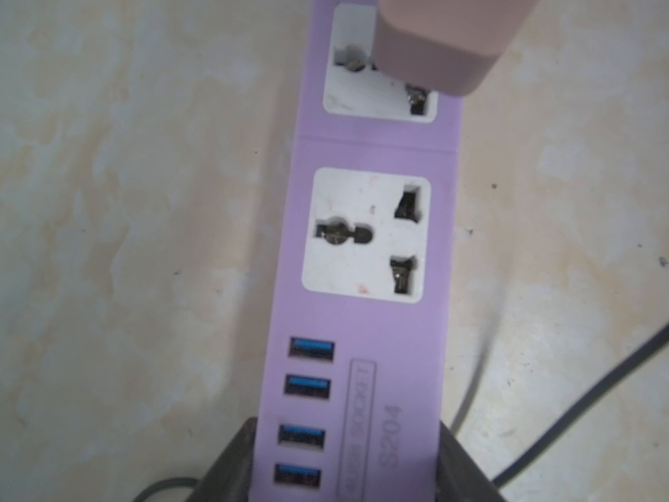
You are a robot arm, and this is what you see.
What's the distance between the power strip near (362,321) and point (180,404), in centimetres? 7.3 cm
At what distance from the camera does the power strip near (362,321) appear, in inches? 2.8 in
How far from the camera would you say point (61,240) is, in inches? 4.0 in
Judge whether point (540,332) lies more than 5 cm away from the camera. Yep
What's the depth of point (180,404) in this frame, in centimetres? 9.5 cm
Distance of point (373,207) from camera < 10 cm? Yep
